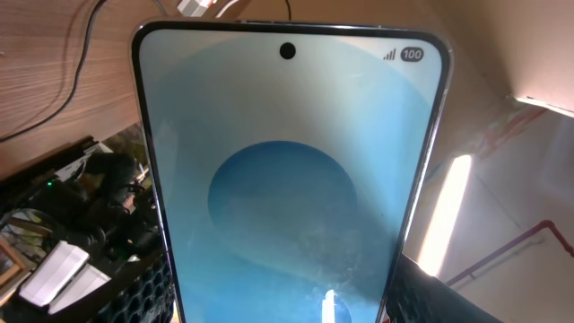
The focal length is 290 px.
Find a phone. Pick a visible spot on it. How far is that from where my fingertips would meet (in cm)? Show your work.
Where the fingertips would meet: at (284, 265), depth ≈ 9.5 cm
Phone: at (290, 108), depth ≈ 6.9 cm
Ahead = object depth − fingertip depth = 6.9 − 9.5 = -2.6 cm
Right of the fingertips ≈ 0.2 cm
Down from the fingertips ≈ -4.7 cm
Distance = √(ahead² + right² + down²) = √((-2.6)² + 0.2² + (-4.7)²) = 5.4 cm
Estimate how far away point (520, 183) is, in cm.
248.4
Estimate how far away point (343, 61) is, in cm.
6.5
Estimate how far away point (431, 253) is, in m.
2.337
